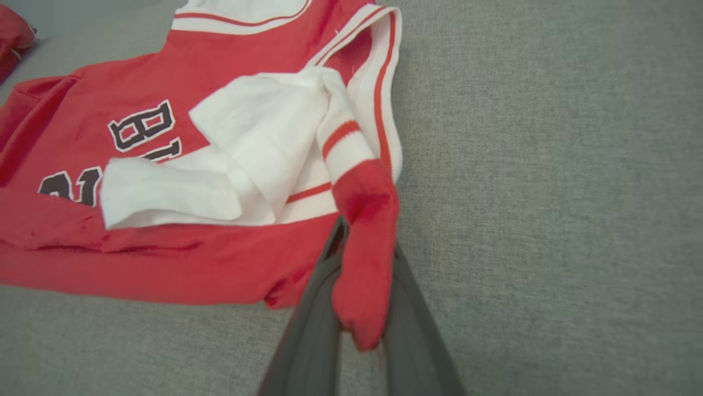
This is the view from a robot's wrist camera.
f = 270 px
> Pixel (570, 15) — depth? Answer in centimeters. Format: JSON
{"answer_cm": 15.4}
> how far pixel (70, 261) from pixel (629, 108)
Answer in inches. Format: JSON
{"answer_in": 11.7}
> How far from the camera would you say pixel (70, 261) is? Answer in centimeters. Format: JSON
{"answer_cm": 14.0}
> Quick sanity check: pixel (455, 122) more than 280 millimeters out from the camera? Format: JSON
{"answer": false}
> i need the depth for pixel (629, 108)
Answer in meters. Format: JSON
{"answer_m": 0.126}
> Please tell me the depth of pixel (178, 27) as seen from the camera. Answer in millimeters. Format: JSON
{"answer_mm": 204}
